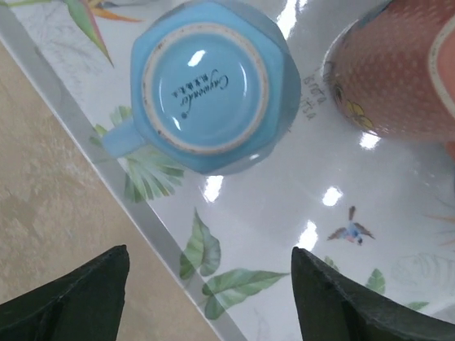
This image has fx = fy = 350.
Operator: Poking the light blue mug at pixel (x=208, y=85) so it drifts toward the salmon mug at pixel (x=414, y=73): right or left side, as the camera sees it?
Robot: left
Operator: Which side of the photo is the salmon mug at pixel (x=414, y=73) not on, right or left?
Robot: left
